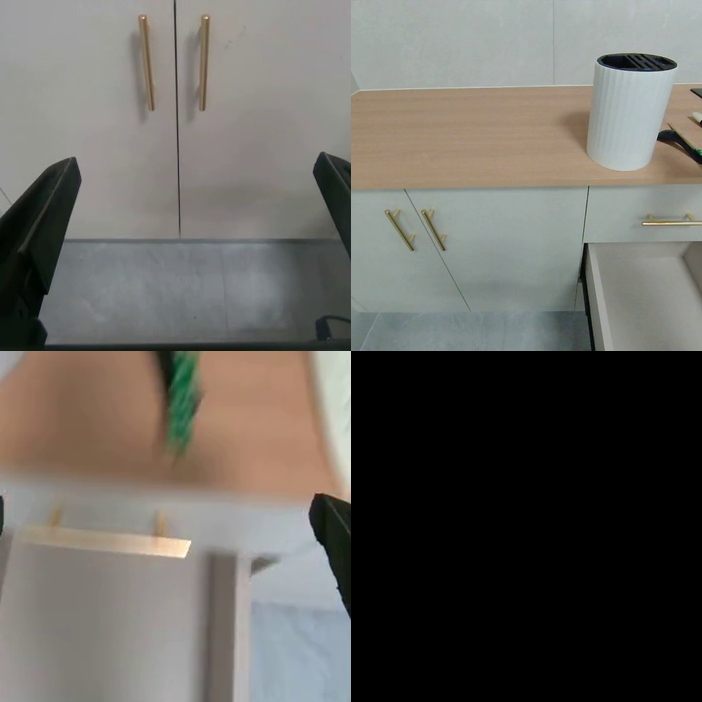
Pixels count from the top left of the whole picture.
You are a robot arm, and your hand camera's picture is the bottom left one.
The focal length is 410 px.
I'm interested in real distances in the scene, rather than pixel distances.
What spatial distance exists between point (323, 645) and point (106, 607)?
64.6 cm

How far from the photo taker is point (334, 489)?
28.9cm

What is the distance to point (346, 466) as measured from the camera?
0.291 meters

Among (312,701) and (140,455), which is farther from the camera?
(312,701)

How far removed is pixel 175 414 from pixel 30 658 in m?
0.474

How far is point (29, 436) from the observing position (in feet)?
0.856

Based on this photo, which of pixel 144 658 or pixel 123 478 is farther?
pixel 144 658

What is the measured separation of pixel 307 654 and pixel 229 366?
89.4cm

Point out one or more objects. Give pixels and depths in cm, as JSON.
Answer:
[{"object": "cream utensil", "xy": [346, 376], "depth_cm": 31.3}, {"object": "chopsticks", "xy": [178, 391], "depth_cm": 27.6}]

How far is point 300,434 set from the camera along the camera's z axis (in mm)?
300

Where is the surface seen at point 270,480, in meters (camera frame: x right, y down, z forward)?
(0.063, -0.032, 0.284)

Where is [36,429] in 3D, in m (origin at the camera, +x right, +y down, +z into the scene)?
(-0.093, -0.065, 0.263)

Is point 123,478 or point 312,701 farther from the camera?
point 312,701

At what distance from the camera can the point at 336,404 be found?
0.996 ft

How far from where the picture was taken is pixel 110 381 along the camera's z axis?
0.285m

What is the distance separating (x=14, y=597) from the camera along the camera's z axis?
1.980 ft

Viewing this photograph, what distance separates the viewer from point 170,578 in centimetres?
66.5

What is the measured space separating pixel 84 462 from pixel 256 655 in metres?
0.872
